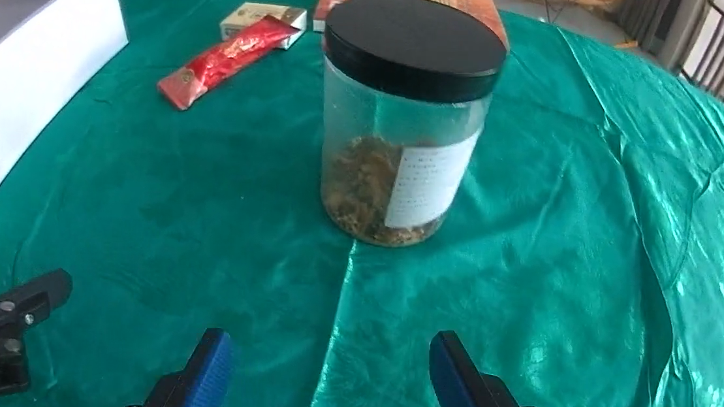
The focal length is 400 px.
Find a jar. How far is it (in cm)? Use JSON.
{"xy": [414, 70], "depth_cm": 13.2}
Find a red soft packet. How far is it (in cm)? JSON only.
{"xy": [261, 37], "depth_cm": 32.0}
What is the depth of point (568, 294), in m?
0.210
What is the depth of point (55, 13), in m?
0.266
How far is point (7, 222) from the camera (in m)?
0.230
